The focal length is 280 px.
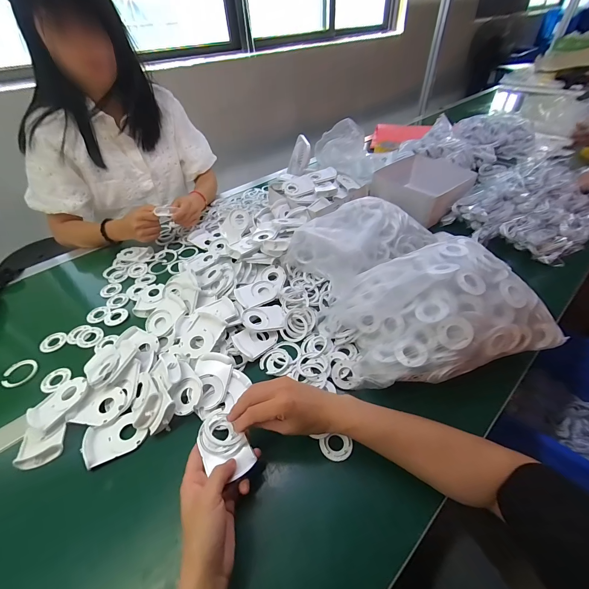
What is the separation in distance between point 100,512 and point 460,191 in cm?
94.5

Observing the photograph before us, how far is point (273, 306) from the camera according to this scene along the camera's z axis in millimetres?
566

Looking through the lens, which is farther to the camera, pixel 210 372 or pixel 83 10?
pixel 83 10

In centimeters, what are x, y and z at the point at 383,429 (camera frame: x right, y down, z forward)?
(10.7, 16.3, 34.1)

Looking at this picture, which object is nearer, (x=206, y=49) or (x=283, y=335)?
(x=283, y=335)

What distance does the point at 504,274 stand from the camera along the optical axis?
423mm

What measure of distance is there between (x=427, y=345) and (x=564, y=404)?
764 millimetres

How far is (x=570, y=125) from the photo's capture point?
40.55 inches

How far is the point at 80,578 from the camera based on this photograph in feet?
1.01

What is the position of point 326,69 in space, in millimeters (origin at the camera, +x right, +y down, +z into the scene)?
(221, -1559, 1965)

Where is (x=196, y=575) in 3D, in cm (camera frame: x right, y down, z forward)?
(-8.8, 25.2, 25.4)

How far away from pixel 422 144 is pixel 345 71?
4.865 ft

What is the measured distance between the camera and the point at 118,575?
30.8 cm

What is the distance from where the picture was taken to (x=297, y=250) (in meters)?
0.60

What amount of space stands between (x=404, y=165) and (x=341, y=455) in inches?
33.85

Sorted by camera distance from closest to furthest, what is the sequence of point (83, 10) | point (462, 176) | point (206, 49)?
point (83, 10)
point (462, 176)
point (206, 49)

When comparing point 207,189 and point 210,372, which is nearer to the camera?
point 210,372

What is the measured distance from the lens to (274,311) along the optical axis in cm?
54.3

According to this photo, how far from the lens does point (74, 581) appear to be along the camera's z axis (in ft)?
1.01

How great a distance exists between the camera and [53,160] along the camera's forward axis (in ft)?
2.26

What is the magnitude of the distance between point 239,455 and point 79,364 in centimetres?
36.5

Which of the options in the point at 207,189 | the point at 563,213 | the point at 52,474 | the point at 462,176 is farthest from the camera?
the point at 207,189

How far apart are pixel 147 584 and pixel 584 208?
1.05m
